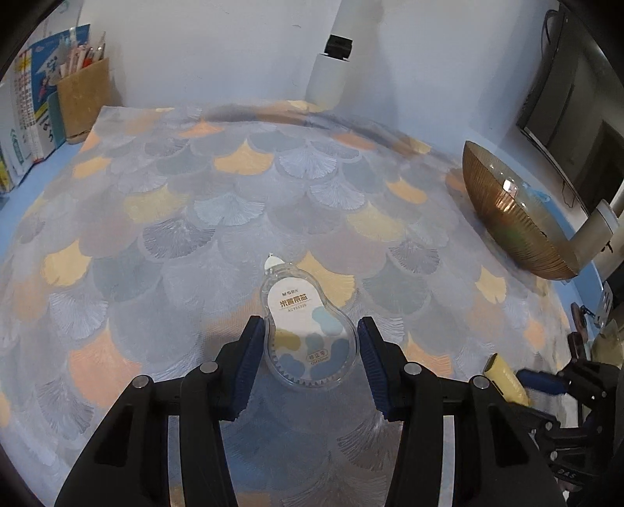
The white lamp post at [329, 66] and the point at [219, 88]: how much farther off is the second one? Report lengths in inches.

2.6 inches.

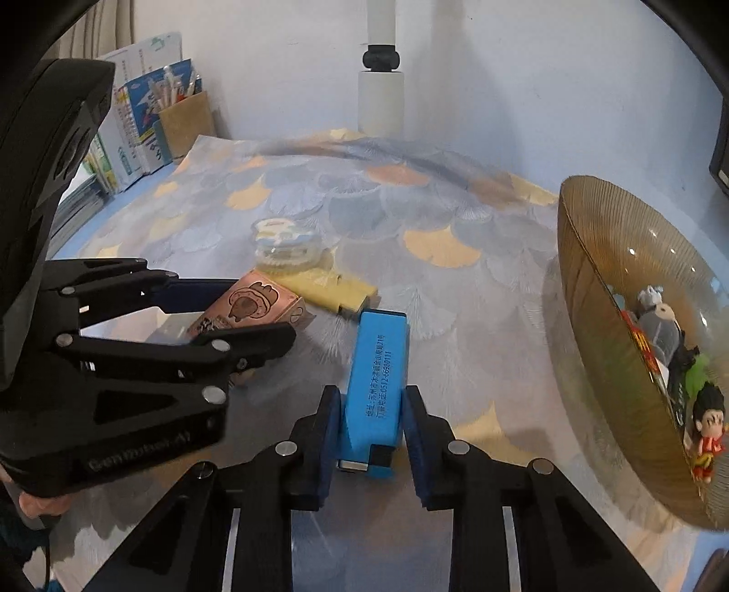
The pink box at [250, 303] and the point at [256, 105]: how much farther off is the second one? Report lengths in inches.

7.7 inches.

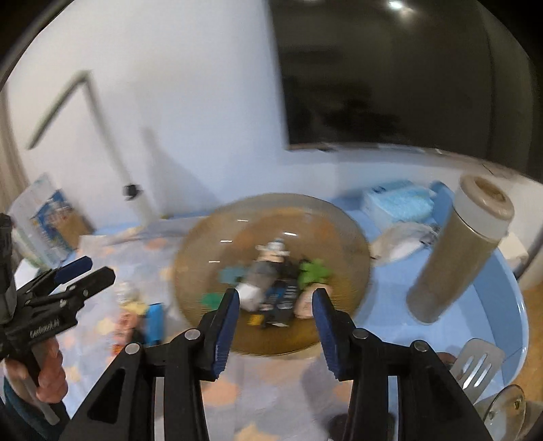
The dark block at [281, 302] and the light blue pack at [396, 201]: how much farther off is the second one? Report lengths in inches.

3.2 inches.

